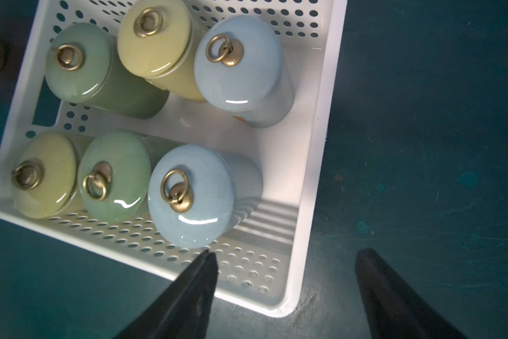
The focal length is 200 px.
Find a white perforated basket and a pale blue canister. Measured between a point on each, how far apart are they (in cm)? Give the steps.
White perforated basket: at (261, 252), depth ~ 21.2 cm
Pale blue canister: at (242, 74), depth ~ 16.0 cm
Offset in the image plane ~ 15.8 cm
Depth offset = 21.2 - 16.0 = 5.2 cm
Total distance = sqrt(offset in the image plane**2 + depth offset**2) = sqrt(15.8**2 + 5.2**2) = 16.6 cm
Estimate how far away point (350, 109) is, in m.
0.231
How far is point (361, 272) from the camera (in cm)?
9.3
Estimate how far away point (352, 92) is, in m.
0.232
